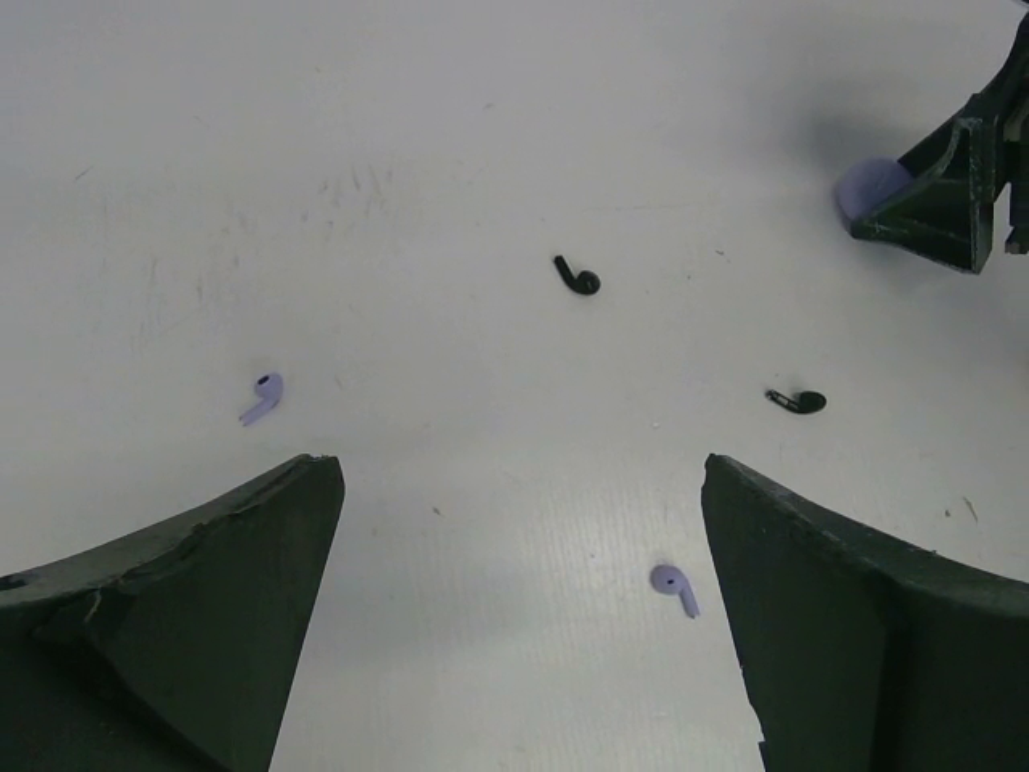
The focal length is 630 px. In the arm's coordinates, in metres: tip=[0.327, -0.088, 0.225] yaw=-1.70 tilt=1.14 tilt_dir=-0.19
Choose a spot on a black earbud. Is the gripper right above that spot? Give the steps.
Black earbud: pixel (587, 282)
Where the gripper would land: (473, 521)
Offset right in the image ≈ 0.064 m
Offset up in the image ≈ 0.140 m
Image right, in the arm's axes = (cos(yaw), sin(yaw)) = (cos(-1.70), sin(-1.70)) = (-0.129, -0.992)
Image up, in the arm's axes = (-sin(yaw), cos(yaw)) = (0.992, -0.129)
Move = offset right × image right + offset up × image up = 0.064 × (-0.129, -0.992) + 0.140 × (0.992, -0.129) = (0.131, -0.082) m
New position = tip + move = (0.327, -0.088) + (0.131, -0.082) = (0.458, -0.170) m
Length of the move = √(0.131² + (-0.082)²) = 0.155 m
Lined up (within 0.02 m)? 0.155 ≥ 0.02, so no
